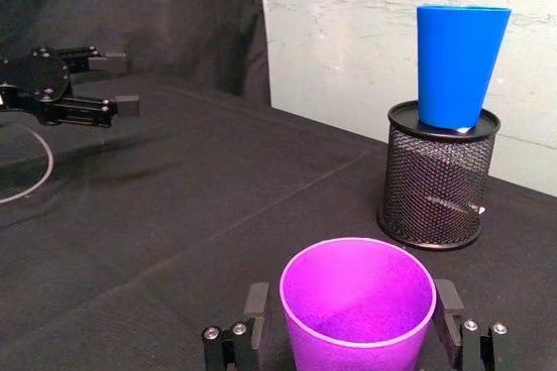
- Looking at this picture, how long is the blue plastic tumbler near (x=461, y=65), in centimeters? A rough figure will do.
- 9 cm
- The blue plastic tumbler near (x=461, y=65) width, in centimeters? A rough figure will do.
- 5 cm
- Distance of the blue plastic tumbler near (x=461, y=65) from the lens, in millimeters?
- 263 mm
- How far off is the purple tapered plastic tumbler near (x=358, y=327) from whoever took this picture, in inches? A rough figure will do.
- 8 in
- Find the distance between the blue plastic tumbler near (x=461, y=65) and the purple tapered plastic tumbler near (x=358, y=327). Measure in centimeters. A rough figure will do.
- 18 cm
